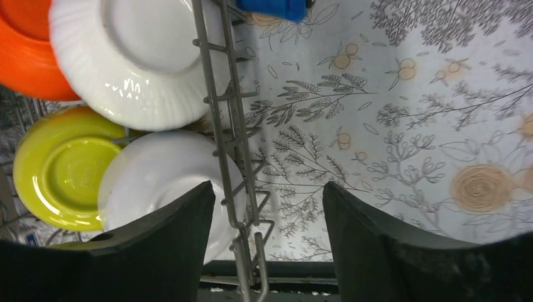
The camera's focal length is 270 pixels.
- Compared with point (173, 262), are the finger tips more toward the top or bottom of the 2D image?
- top
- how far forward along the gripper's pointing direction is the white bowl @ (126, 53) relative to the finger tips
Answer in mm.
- approximately 48 millimetres
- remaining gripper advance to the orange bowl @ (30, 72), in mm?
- approximately 78 millimetres
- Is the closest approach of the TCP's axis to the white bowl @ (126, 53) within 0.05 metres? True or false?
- false
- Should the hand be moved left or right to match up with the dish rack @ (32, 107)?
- left
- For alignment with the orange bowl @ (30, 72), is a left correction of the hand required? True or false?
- true
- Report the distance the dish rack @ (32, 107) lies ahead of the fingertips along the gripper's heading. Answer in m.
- approximately 0.156 metres
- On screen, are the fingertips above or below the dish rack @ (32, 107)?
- below
